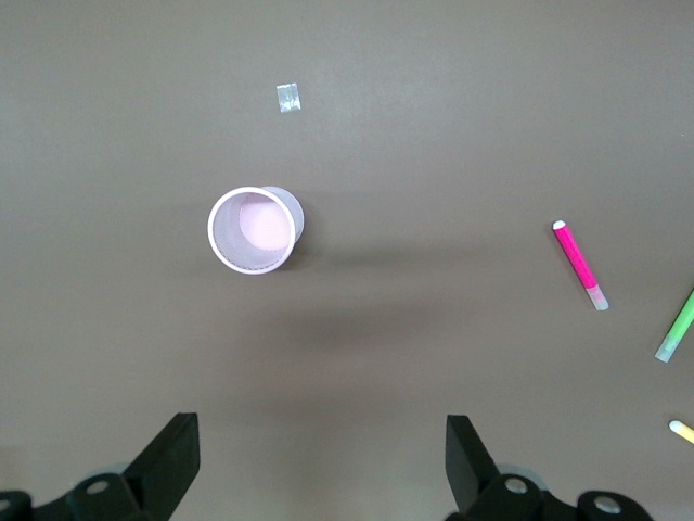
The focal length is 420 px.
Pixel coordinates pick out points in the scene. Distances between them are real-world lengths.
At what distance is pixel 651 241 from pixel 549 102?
0.717 ft

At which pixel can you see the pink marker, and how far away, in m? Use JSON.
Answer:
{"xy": [581, 266], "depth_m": 0.522}

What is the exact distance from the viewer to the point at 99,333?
0.561m

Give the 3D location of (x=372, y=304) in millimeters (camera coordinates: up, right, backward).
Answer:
(-51, 29, -546)

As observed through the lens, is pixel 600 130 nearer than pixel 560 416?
Yes

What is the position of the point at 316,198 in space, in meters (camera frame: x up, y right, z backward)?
(0.082, -0.042, -0.515)

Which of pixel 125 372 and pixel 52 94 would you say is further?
pixel 125 372

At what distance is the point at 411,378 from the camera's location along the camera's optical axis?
1.870 ft

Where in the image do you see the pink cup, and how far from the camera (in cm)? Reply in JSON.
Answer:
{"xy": [252, 230], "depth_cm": 51.3}

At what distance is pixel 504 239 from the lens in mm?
523

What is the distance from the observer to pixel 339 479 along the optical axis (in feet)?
1.998

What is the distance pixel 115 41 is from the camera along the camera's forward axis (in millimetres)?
477

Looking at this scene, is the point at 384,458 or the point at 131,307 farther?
the point at 384,458

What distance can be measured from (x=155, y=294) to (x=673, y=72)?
679 mm

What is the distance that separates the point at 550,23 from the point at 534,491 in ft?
1.706

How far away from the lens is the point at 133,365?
57.1 cm

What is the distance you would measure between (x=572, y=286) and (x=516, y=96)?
24.6 centimetres

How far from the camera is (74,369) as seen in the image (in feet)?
1.885

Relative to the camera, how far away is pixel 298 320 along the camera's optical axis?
553 mm
